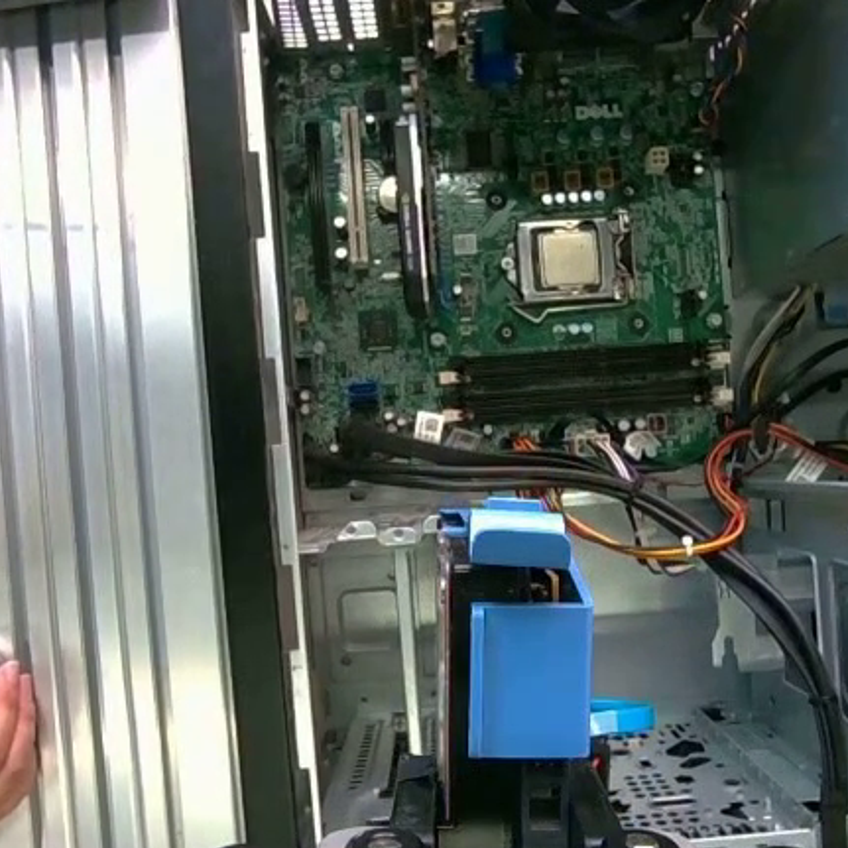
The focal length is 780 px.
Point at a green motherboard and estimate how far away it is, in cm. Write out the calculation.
Position in the image: (563, 315)
Edge pixels: (497, 84), (502, 436)
Size in pixels = sqrt((502 - 497)^2 + (436 - 84)^2) = 352 px
Real size ≈ 19.8 cm
Depth = focal length * real size / size in pixels = 780 * 19.8 / 352 = 43.9 cm
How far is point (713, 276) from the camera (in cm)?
43.9
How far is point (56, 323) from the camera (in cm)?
44.9
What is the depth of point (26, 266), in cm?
44.8
